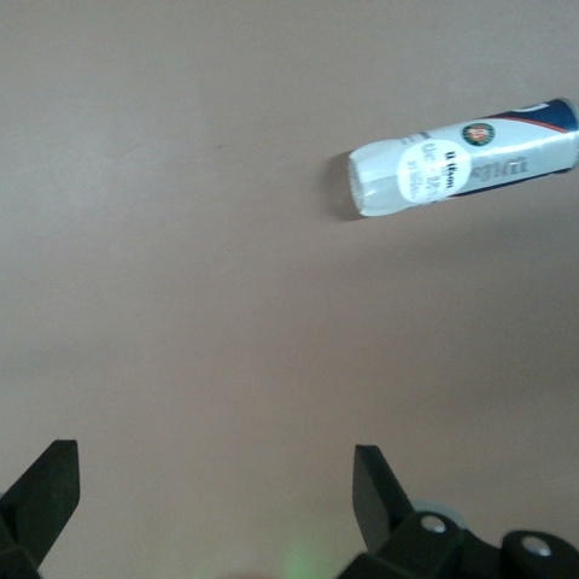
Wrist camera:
how to center the jaws on the Wilson ball can? left or right, up or down, how much
Right 21.6cm and up 16.6cm.

What is the projected distance from the fingertips to the Wilson ball can along the approach direction?
About 29.8cm.

